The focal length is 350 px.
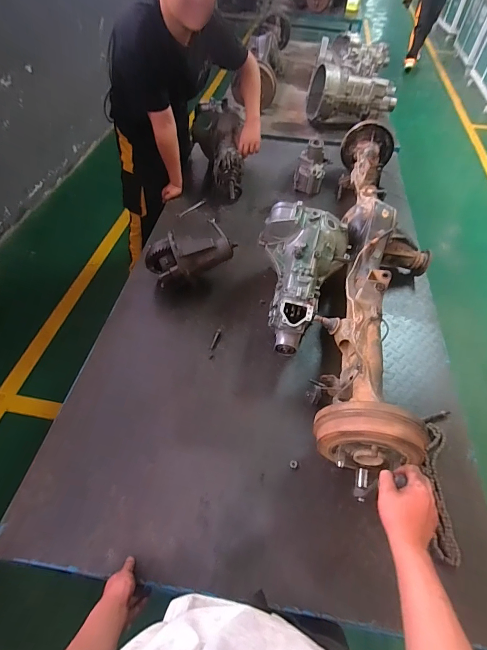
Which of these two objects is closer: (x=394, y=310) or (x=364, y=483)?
(x=364, y=483)

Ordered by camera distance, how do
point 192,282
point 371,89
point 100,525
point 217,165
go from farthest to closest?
point 371,89, point 217,165, point 192,282, point 100,525

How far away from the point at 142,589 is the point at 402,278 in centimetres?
122.6

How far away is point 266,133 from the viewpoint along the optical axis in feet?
6.97

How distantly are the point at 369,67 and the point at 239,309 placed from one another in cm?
203.1

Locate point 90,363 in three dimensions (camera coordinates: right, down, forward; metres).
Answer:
(-0.450, 0.112, 1.023)

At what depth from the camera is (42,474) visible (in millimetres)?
807

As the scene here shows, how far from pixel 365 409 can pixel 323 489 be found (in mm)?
262

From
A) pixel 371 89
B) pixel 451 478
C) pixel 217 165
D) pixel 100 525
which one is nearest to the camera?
pixel 100 525

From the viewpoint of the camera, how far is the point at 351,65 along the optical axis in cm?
217.8

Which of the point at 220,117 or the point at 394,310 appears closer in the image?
the point at 394,310

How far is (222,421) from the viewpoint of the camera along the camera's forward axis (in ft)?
3.08

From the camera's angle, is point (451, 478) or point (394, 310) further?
point (394, 310)

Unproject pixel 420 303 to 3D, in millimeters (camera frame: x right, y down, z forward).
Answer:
(627, -75, 1234)

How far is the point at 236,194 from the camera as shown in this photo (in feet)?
5.28

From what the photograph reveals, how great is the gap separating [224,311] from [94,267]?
1567 millimetres

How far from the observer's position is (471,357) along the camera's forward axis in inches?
78.53

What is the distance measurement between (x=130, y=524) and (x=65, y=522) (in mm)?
142

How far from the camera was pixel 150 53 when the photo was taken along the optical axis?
1227 millimetres

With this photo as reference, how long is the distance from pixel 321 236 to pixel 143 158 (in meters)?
1.05

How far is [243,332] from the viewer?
114.1 cm

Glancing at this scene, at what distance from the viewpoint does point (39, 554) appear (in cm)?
71.4

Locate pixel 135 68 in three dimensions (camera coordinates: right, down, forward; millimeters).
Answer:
(-383, -912, 1242)
